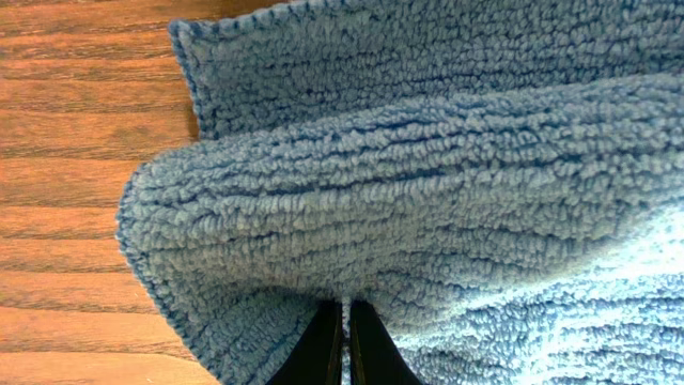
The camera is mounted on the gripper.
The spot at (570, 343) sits 9 cm from the camera.
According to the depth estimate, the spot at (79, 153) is 8 cm from the camera.
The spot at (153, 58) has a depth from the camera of 7 cm.
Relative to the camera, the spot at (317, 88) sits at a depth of 7 cm.
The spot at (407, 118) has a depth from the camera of 7 cm.
